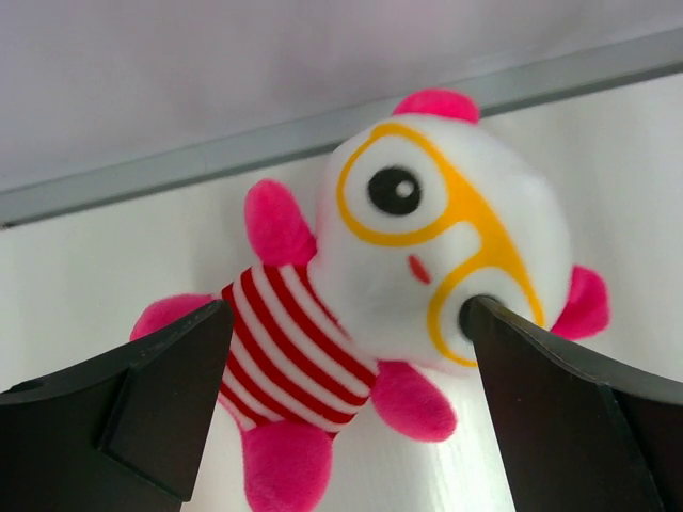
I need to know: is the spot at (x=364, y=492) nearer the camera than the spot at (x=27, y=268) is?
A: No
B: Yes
B
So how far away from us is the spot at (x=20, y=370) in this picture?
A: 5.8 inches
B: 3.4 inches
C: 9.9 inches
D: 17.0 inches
C
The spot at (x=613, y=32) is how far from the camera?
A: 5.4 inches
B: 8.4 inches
B
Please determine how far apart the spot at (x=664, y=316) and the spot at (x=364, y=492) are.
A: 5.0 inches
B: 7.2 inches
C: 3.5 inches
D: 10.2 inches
B
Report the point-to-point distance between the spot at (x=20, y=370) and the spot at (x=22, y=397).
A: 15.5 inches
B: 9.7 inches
B
